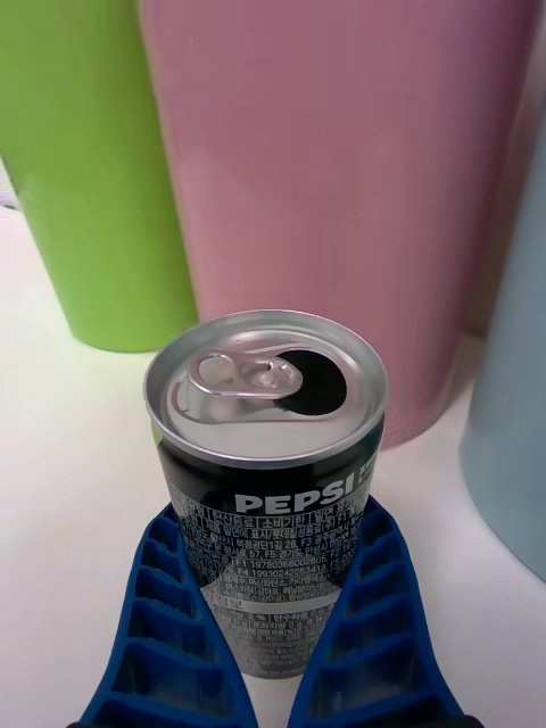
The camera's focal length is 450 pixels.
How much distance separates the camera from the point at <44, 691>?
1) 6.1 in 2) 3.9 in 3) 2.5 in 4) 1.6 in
1
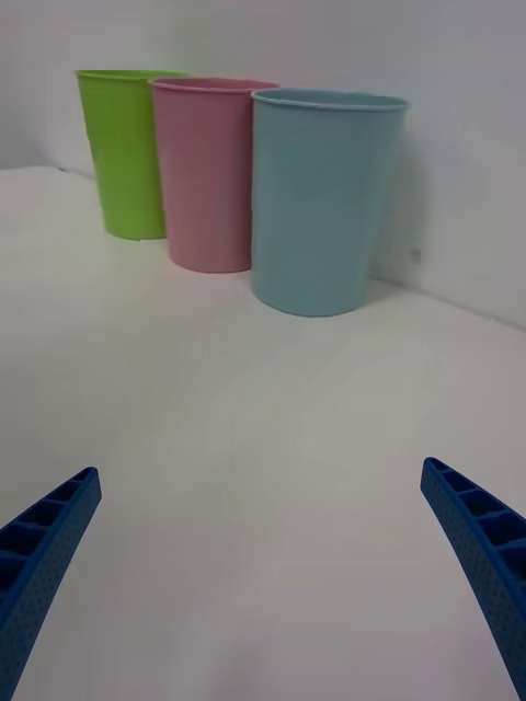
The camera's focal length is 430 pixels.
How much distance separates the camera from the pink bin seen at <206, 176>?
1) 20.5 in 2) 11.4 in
1
